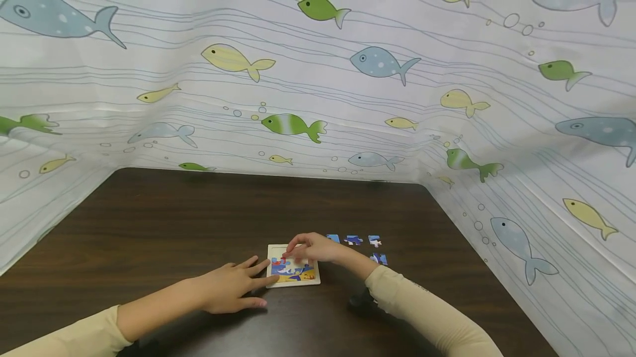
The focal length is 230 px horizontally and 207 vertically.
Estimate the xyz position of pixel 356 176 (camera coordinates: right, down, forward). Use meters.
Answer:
(0.112, -0.008, 0.767)

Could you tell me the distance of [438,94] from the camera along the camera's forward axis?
1.953 feet

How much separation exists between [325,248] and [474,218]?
463 millimetres

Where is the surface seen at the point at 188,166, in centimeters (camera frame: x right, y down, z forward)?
(-39.9, -3.8, 68.4)

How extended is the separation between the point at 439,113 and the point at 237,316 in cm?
70.3

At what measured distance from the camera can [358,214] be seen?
0.69 meters

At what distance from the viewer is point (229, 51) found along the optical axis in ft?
1.55

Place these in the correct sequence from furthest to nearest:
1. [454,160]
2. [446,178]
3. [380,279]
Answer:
[446,178]
[454,160]
[380,279]

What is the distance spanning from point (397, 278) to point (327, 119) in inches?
17.21

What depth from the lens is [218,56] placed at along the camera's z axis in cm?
47.7

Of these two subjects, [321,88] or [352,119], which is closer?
[321,88]

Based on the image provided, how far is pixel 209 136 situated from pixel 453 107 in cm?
66.7

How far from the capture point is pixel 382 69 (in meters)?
0.53

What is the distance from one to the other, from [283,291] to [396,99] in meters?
0.55

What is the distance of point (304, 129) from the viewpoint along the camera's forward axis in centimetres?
63.1

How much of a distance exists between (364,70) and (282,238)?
1.590 feet

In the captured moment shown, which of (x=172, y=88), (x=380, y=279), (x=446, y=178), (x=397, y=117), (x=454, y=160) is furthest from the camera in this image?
(x=446, y=178)

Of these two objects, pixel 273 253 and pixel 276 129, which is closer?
pixel 273 253

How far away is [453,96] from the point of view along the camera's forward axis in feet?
2.02

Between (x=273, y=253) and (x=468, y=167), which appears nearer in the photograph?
(x=273, y=253)

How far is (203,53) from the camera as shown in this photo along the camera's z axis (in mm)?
470

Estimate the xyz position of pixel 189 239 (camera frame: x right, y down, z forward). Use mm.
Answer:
(-307, 157, 532)

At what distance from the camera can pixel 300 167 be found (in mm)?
711
